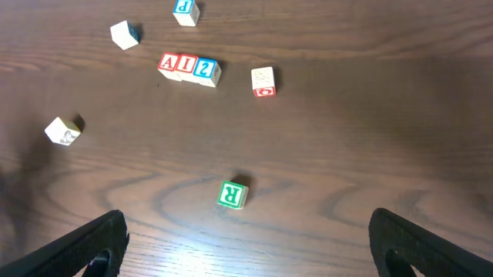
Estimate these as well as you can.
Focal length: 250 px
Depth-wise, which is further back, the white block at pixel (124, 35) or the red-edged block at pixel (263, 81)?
The white block.
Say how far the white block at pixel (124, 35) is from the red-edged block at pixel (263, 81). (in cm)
25.4 cm.
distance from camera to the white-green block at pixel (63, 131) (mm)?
388 mm.
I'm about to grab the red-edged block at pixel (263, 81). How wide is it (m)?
0.030 m.
